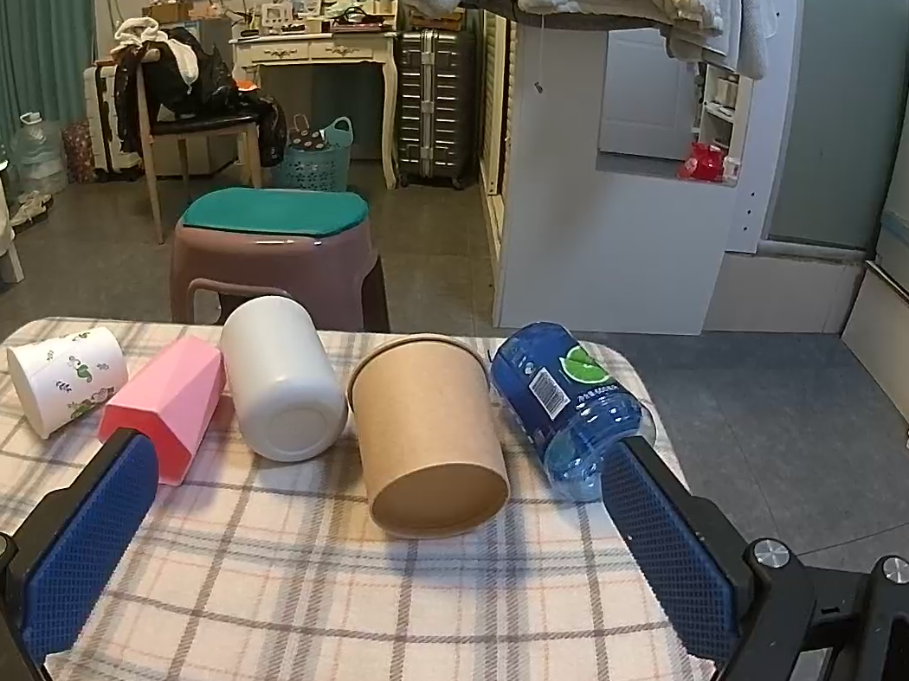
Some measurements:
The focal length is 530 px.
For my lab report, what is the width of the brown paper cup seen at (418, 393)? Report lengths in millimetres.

70 millimetres.

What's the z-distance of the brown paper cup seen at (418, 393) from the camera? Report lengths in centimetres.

27.1 centimetres.

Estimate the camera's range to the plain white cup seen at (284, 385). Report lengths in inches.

11.8 inches.

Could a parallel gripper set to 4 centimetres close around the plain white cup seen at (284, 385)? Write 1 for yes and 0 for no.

0

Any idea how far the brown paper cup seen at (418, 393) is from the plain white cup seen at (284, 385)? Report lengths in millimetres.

80 millimetres.

